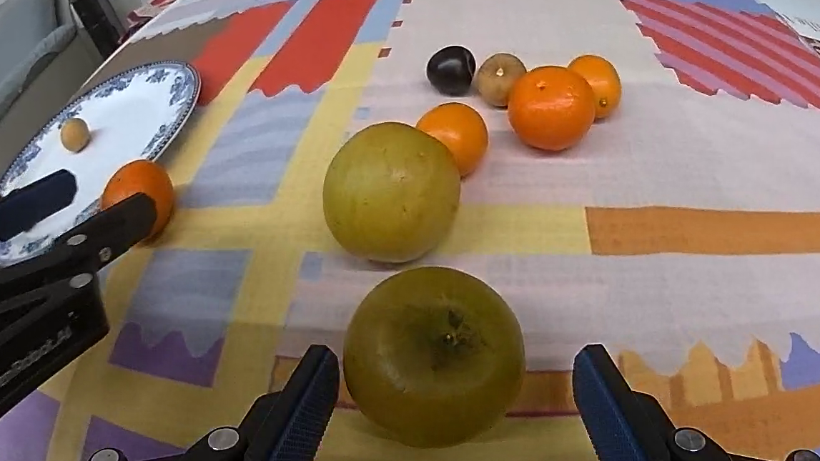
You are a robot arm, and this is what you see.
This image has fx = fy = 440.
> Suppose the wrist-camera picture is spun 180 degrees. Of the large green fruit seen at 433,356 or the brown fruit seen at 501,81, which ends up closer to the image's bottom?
The brown fruit.
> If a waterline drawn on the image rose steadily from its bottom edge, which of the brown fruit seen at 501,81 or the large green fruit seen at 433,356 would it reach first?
The large green fruit.
